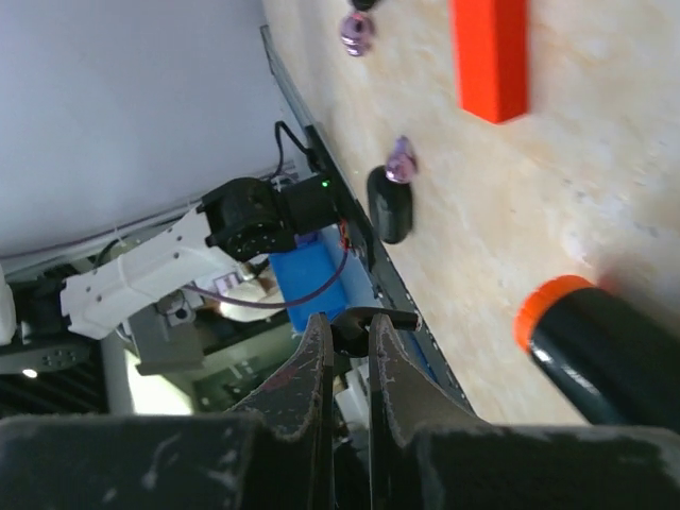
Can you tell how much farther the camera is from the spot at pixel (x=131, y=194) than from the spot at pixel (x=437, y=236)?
55 cm behind.
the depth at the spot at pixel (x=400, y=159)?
Approximately 28 cm.
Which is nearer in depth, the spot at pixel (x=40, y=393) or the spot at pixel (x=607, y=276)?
The spot at pixel (x=607, y=276) is nearer.
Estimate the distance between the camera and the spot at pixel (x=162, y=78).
Roughly 70 cm from the viewpoint.
